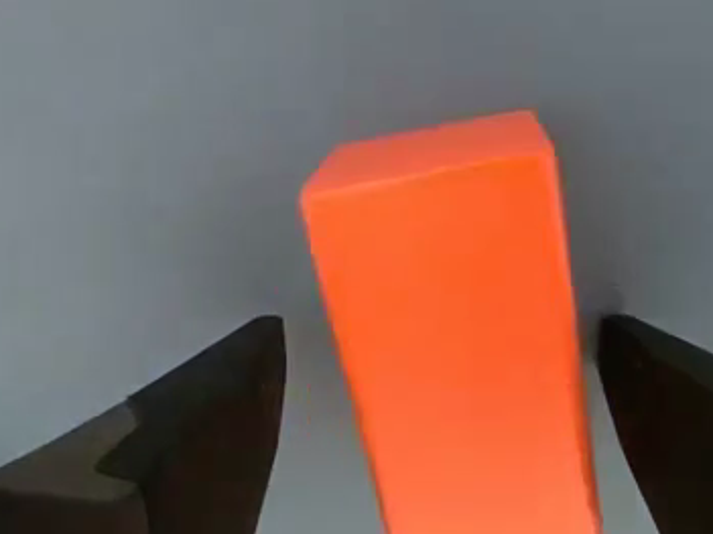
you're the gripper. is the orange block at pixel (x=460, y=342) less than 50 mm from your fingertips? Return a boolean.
true
